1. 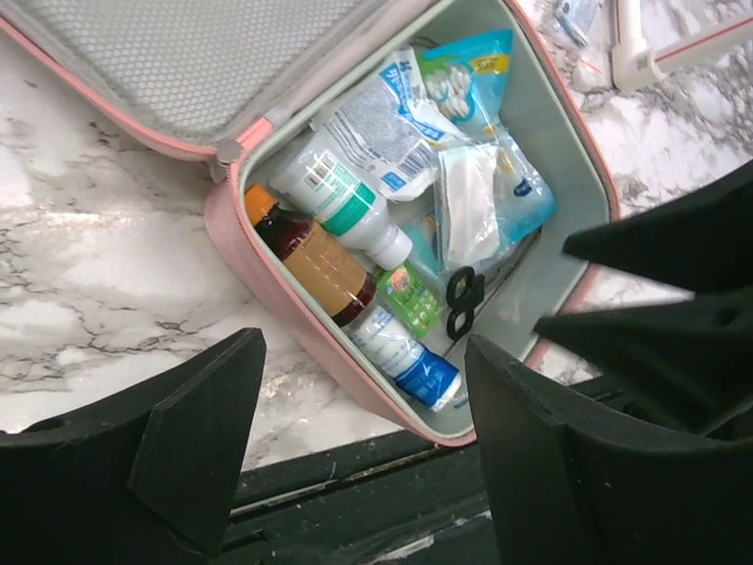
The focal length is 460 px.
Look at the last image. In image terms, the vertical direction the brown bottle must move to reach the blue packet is up.
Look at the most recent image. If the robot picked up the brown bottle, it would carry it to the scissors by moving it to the right in the frame.
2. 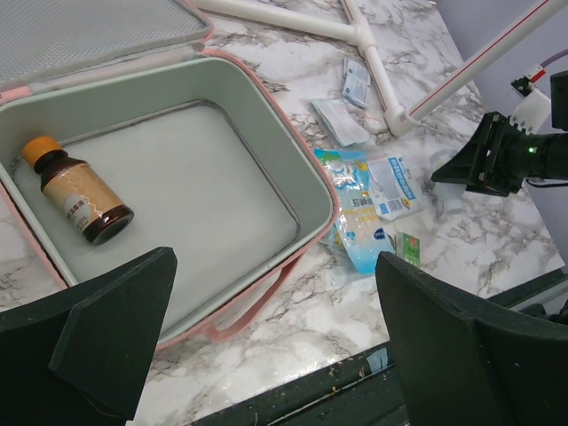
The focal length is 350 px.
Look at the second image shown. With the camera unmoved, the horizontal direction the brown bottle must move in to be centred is right.
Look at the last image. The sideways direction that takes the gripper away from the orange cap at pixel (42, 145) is right.
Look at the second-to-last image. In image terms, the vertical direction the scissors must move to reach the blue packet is up.
